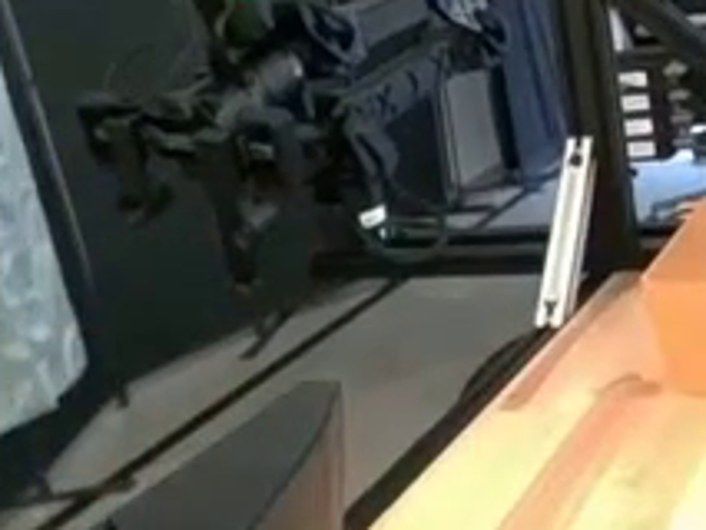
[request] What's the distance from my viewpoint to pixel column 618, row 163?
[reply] 79.5 cm
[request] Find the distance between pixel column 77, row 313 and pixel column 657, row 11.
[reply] 241.4 cm
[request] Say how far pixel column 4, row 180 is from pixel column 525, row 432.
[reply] 234.1 cm
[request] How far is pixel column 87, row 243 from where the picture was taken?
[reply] 298.9 cm
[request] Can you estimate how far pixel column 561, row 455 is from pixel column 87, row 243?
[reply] 257.5 cm
